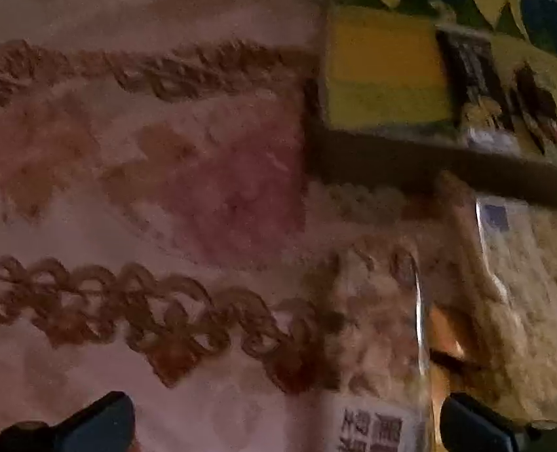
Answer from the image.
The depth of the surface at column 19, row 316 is 19 centimeters.
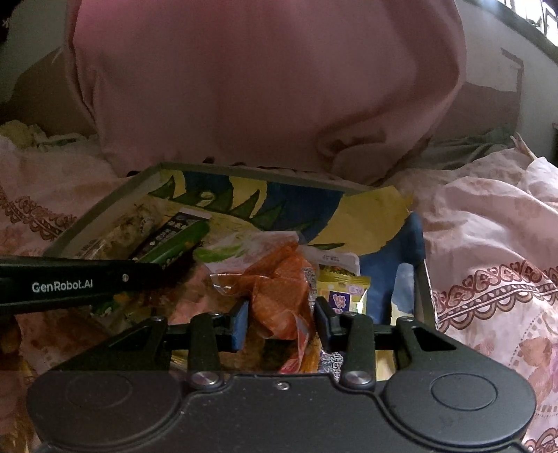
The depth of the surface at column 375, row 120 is 38 centimeters.
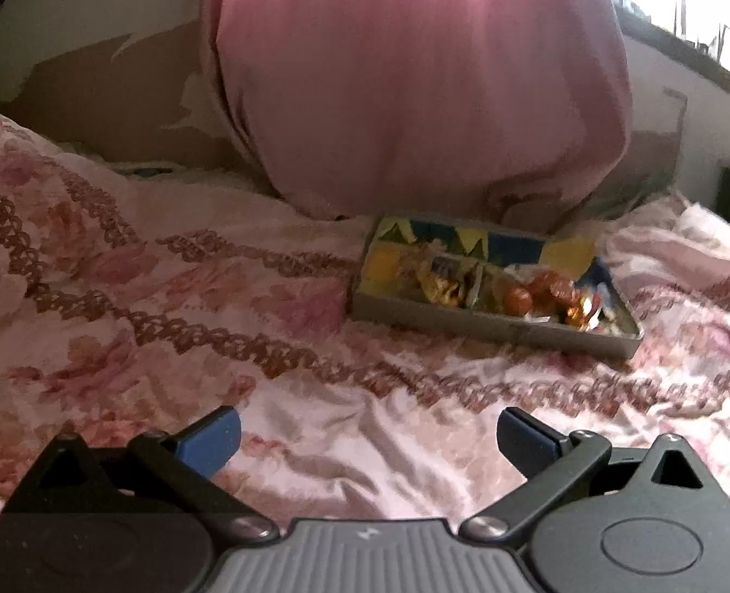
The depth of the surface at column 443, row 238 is 62 centimeters.
